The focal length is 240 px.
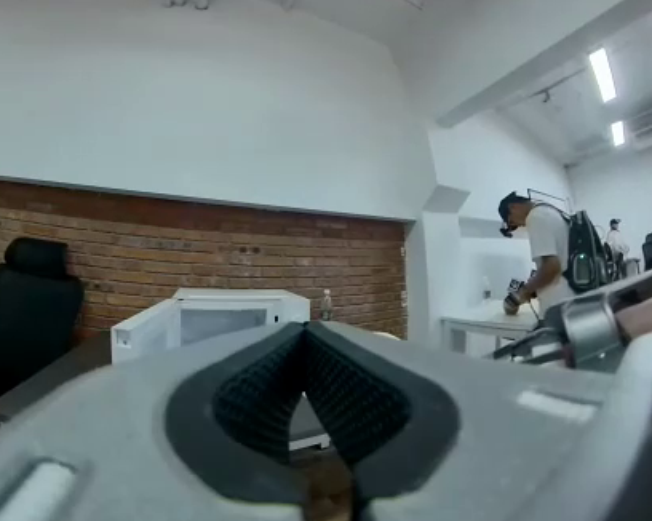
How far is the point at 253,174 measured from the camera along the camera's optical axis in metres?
1.142

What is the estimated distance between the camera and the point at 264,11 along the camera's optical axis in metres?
1.148

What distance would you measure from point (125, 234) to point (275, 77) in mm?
1263

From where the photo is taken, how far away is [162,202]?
1.056 meters

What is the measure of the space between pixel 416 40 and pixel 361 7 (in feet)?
1.797

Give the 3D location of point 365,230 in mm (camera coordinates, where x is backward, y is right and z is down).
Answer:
(-1600, 263, -193)

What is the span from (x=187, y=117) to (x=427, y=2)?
216.1cm

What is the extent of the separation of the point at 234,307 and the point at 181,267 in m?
0.559

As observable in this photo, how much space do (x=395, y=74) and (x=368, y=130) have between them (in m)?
0.791

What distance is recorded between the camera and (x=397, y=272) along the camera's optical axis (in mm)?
1711

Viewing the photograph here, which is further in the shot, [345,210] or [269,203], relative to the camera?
[345,210]

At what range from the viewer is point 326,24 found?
138.0 cm

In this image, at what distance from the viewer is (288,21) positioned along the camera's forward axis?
48.57 inches

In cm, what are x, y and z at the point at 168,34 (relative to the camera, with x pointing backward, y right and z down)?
(-87.8, -96.1, -134.0)

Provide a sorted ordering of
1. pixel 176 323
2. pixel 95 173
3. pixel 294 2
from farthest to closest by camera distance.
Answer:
pixel 294 2, pixel 95 173, pixel 176 323

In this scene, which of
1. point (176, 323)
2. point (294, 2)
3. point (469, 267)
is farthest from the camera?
point (469, 267)

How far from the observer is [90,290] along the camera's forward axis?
902 millimetres

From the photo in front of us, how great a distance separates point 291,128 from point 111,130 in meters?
0.986

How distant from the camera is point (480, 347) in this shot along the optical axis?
185.0cm

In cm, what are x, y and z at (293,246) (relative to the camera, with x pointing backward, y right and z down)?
(-137.8, -18.8, -7.6)

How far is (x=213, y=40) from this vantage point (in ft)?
3.302

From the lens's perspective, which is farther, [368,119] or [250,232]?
[368,119]

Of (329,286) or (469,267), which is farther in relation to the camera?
(469,267)
